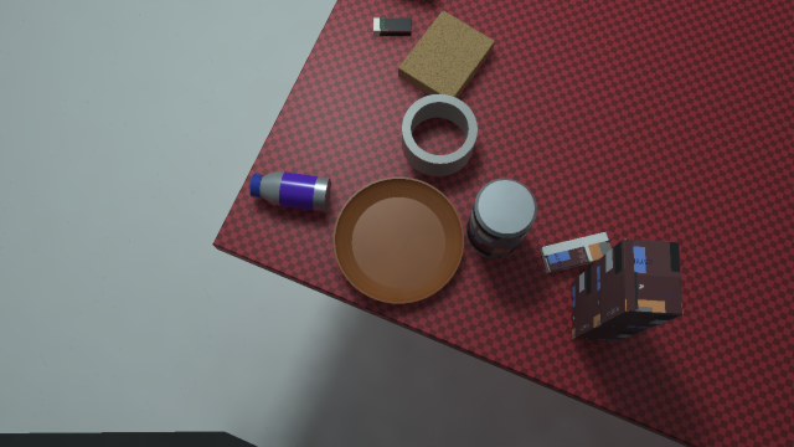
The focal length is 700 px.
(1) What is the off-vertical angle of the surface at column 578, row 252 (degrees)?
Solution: 90
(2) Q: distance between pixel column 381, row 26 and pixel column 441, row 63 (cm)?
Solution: 10.7
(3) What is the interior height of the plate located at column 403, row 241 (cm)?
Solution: 1.5
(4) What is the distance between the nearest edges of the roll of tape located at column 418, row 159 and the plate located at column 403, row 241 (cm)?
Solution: 1.8
